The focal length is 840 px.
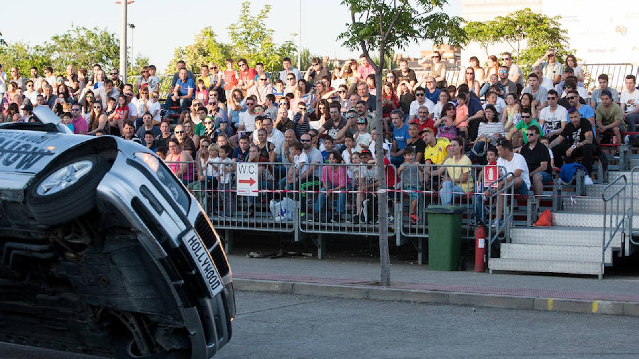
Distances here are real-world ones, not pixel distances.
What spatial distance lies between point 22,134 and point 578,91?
1383 centimetres

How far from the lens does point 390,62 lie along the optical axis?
19734 mm

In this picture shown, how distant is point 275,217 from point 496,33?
43.1 meters

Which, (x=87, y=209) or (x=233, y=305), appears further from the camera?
(x=233, y=305)

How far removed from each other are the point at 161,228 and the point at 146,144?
44.1 ft

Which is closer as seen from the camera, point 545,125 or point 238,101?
point 545,125

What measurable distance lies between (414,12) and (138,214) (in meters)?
7.66

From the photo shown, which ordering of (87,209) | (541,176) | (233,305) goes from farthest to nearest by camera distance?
1. (541,176)
2. (233,305)
3. (87,209)

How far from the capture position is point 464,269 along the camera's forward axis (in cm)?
1362

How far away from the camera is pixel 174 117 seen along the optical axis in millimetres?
21875

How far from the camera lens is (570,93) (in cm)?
1581

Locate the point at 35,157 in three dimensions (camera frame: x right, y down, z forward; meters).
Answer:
(-1.85, -0.14, 5.49)

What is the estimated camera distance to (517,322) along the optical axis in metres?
9.38

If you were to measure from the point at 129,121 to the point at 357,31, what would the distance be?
945 cm

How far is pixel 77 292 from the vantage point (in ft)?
18.7

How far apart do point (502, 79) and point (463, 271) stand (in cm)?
584

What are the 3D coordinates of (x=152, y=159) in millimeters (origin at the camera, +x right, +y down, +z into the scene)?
(-1144, -138, 5781)

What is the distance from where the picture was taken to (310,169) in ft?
49.0

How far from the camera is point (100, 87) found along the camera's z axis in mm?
22609

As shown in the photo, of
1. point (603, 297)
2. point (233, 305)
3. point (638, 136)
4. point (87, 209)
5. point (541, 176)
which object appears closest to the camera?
point (87, 209)

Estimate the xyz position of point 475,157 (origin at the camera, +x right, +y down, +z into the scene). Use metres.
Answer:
(2.80, -0.40, 15.20)

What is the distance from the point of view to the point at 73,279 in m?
5.59

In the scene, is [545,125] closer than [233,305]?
No
